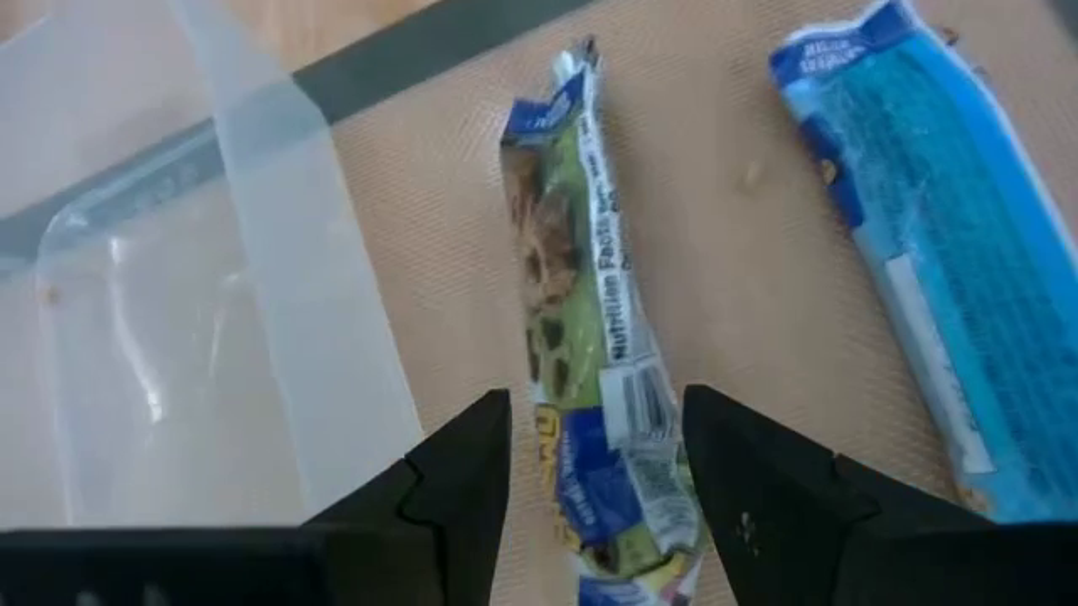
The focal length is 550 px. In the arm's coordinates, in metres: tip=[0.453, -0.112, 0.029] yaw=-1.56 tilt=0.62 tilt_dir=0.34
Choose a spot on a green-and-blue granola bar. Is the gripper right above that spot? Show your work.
Green-and-blue granola bar: pixel (588, 320)
Spot straight below the gripper: (598, 405)
Error right in the image ≈ -0.002 m
Error up in the image ≈ 0.018 m
Image right, in the arm's axes = (cos(yaw), sin(yaw)) = (cos(-1.56), sin(-1.56)) = (0.011, -1.000)
Image up, in the arm's axes = (-sin(yaw), cos(yaw)) = (1.000, 0.011)
Move = error right * image right + error up * image up = -0.002 * (0.011, -1.000) + 0.018 * (1.000, 0.011) = (0.018, 0.002) m
Goal = tip + move = (0.453, -0.112) + (0.018, 0.002) = (0.471, -0.110) m
Length of the move = sqrt(0.018^2 + 0.002^2) = 0.018 m
Lined up (within 0.02 m)? 0.018 < 0.02, so yes
